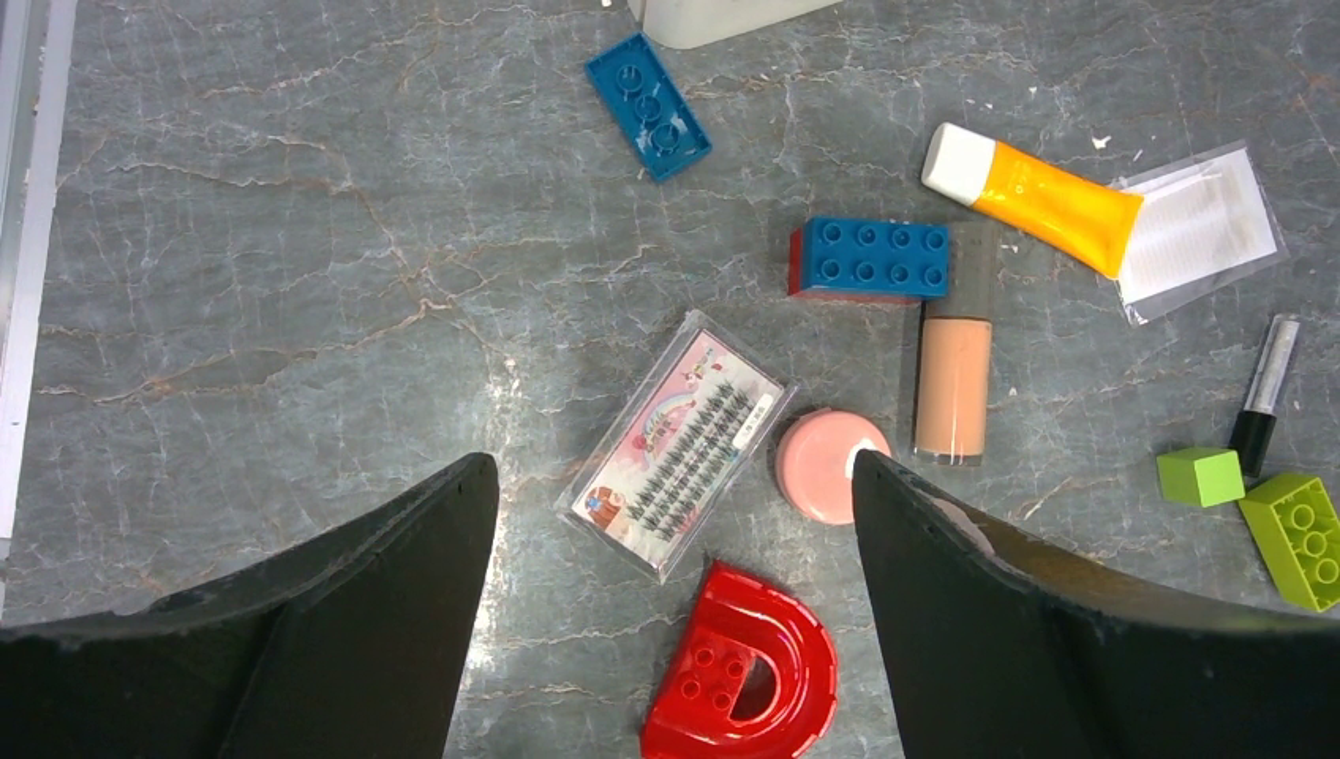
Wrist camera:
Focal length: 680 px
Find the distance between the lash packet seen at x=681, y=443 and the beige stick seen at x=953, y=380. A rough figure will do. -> approximately 13 centimetres
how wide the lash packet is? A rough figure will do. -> approximately 6 centimetres
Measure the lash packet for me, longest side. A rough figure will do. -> approximately 11 centimetres
